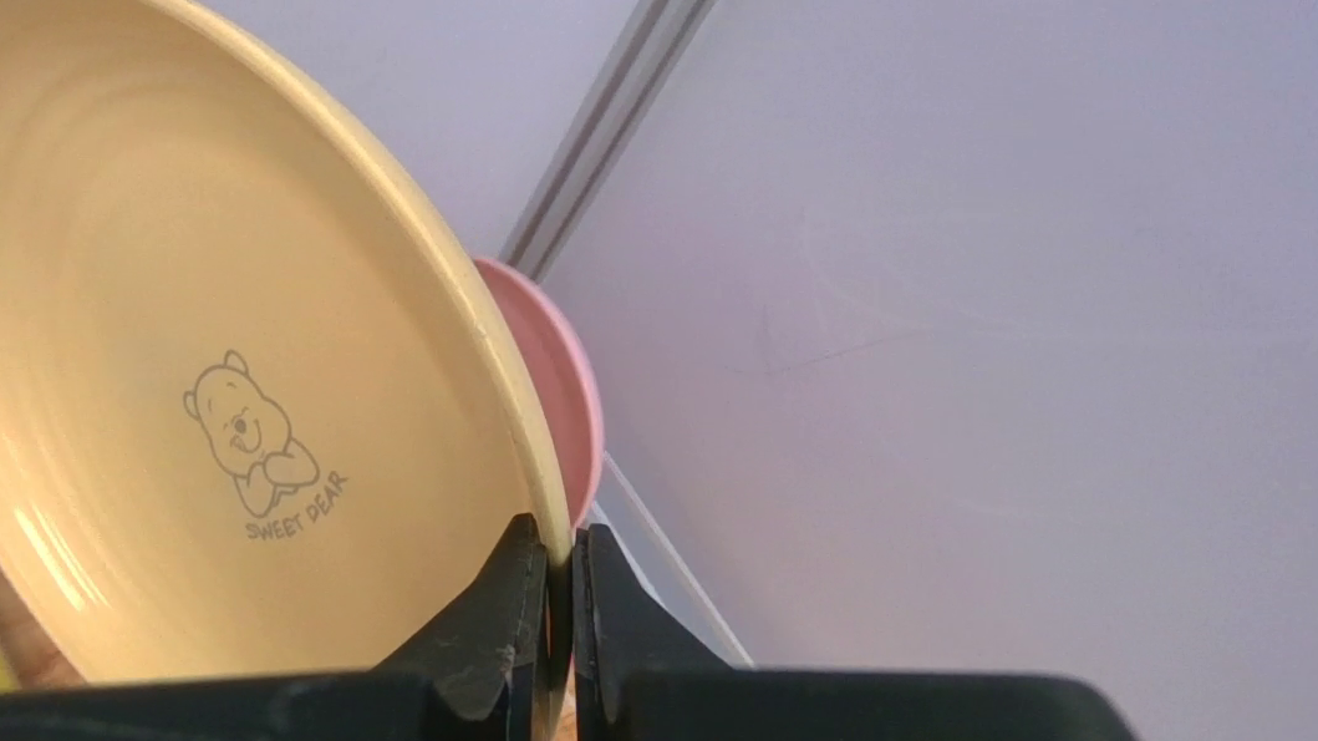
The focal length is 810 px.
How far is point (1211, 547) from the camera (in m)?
0.377
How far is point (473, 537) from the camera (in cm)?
15.6
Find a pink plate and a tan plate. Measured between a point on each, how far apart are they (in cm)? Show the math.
Pink plate: at (544, 334), depth ≈ 44.9 cm
Tan plate: at (223, 390), depth ≈ 17.8 cm
Difference in the image plane ≈ 8.2 cm
Depth difference = 44.9 - 17.8 = 27.1 cm
Total distance = √(difference in the image plane² + depth difference²) = √(8.2² + 27.1²) = 28.3 cm
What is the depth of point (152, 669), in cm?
20.9
